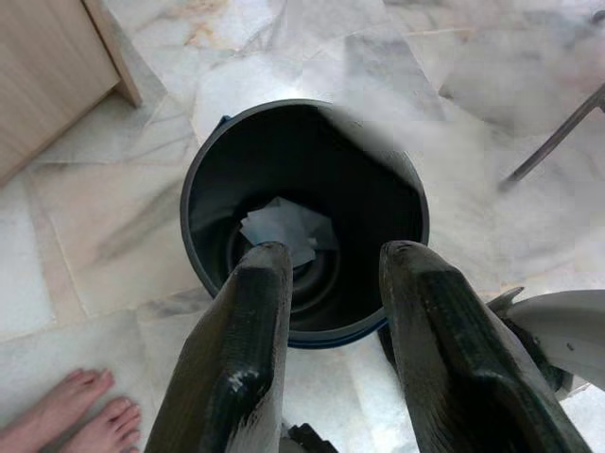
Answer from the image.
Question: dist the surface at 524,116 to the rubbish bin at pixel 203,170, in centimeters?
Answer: 79.4 cm.

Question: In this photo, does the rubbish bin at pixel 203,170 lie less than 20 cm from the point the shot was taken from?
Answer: Nope.

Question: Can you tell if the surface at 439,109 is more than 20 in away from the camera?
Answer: Yep.

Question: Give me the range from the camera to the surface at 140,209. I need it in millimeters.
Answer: 705 mm.

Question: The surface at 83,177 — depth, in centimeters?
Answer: 70.5 cm.

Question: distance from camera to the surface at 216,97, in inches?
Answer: 30.9 in.

